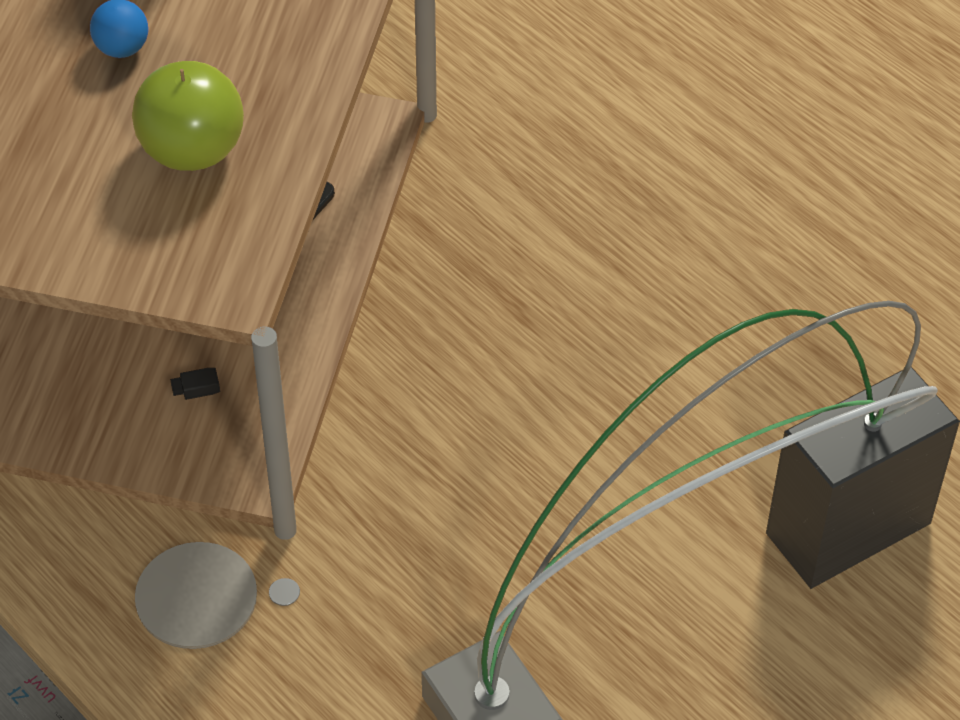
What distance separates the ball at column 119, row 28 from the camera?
Approx. 1.75 m

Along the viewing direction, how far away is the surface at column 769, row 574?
Approx. 1.80 m

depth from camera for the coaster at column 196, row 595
Approx. 1.78 m

